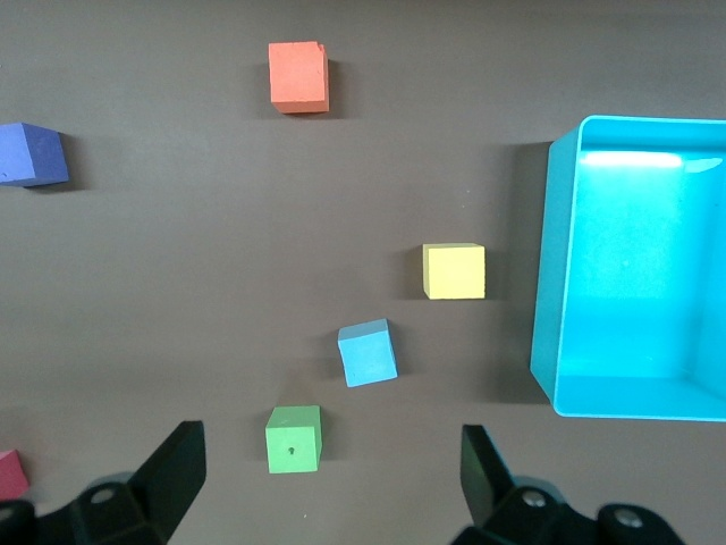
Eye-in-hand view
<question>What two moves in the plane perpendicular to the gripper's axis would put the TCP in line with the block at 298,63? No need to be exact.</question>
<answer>Left by 6 cm; up by 25 cm.</answer>
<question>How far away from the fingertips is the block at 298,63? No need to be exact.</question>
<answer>Roughly 42 cm.</answer>
